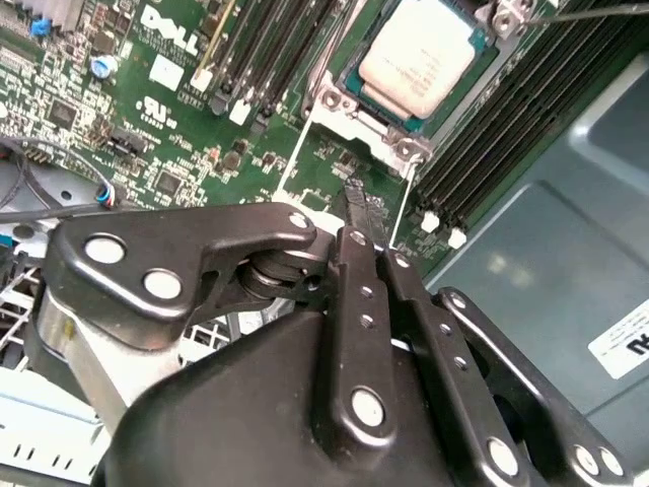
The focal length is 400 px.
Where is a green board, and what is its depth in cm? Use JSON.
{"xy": [182, 113], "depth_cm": 19.9}
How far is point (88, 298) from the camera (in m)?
0.064
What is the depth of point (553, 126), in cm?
20.9
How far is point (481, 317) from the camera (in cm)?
11.6
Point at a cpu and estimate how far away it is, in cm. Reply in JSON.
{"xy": [421, 57], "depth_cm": 18.2}
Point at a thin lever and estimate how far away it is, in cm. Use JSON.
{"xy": [589, 14], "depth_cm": 14.9}
